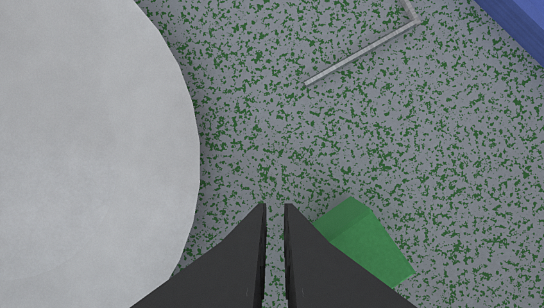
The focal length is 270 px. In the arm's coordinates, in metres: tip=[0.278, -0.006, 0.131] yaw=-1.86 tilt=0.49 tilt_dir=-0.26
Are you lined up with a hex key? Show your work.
Hex key: pixel (369, 47)
Where the gripper would land: (275, 204)
Offset right in the image: about 0.049 m
Offset up in the image: about 0.084 m
Image right, in the arm's axes = (cos(yaw), sin(yaw)) = (cos(-1.86), sin(-1.86)) = (-0.285, -0.958)
Image up, in the arm's axes = (-sin(yaw), cos(yaw)) = (0.958, -0.285)
Move = offset right * image right + offset up * image up = 0.049 * (-0.285, -0.958) + 0.084 * (0.958, -0.285) = (0.067, -0.071) m
Target = tip + move = (0.278, -0.006) + (0.067, -0.071) = (0.345, -0.077) m
Distance to move = sqrt(0.067^2 + (-0.071)^2) = 0.098 m
Lined up (within 0.02 m)? 0.098 >= 0.02, so no
